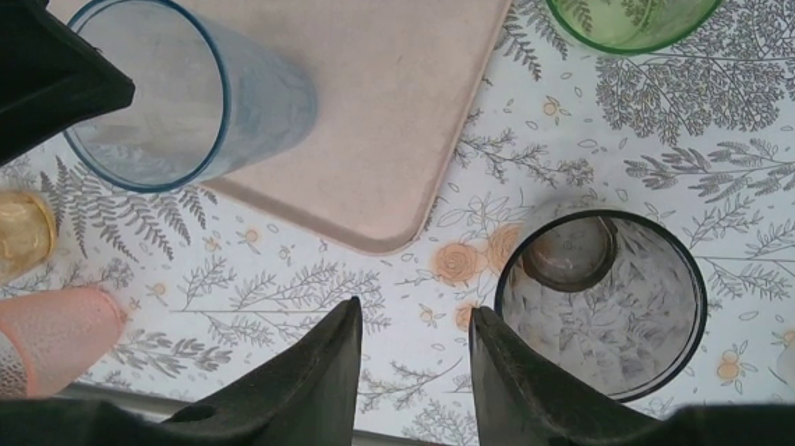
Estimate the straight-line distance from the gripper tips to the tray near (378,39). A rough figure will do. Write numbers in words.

Two hundred forty-seven millimetres

